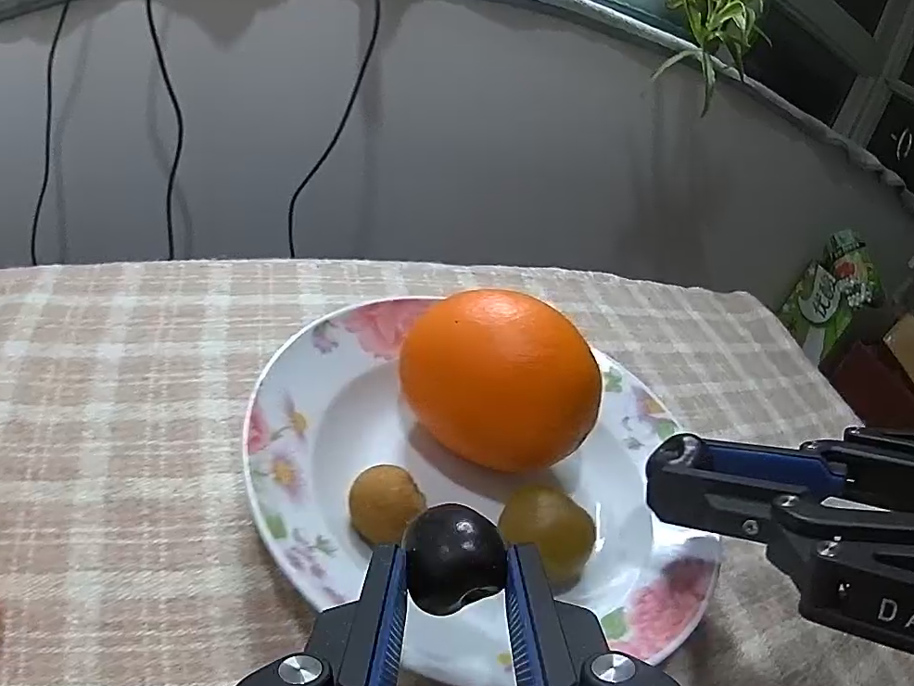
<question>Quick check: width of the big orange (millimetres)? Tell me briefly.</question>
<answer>roughly 74 mm</answer>
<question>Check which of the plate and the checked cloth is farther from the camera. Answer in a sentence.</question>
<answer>The farther one is the checked cloth.</answer>
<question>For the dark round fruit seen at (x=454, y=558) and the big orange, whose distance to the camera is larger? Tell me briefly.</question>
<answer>Probably the big orange.</answer>
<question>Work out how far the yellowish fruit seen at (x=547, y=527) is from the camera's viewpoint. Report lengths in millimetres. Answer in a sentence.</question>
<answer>It's roughly 181 mm from the lens.</answer>
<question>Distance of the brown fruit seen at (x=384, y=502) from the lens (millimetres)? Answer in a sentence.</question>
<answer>I'd say 179 mm.</answer>
